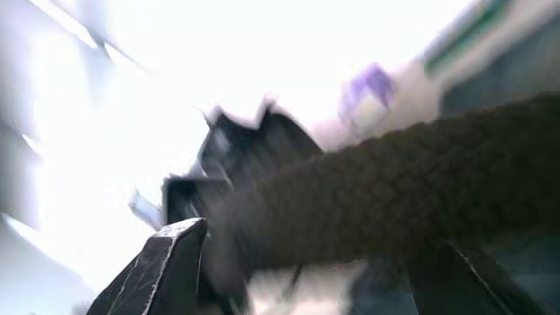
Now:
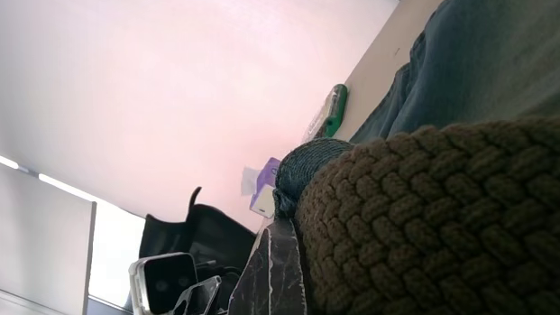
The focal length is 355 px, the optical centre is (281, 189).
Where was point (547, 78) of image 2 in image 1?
out of view
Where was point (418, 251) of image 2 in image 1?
on the gripper
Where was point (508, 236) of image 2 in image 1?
on the gripper
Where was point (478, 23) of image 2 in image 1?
out of view
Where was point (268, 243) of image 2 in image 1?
on the gripper
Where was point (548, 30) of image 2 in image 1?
out of view
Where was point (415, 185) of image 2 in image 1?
on the gripper
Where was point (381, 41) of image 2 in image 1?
out of view
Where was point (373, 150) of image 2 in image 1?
on the gripper
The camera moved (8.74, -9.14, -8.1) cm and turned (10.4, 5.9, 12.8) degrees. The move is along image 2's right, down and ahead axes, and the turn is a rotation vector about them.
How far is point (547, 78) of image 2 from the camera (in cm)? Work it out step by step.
Match in image 1: out of view, so can't triangulate
Estimated depth: about 18.3 cm
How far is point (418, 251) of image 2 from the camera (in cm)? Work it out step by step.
Match in image 1: it moves with the camera, so can't triangulate
Estimated depth: about 5.6 cm
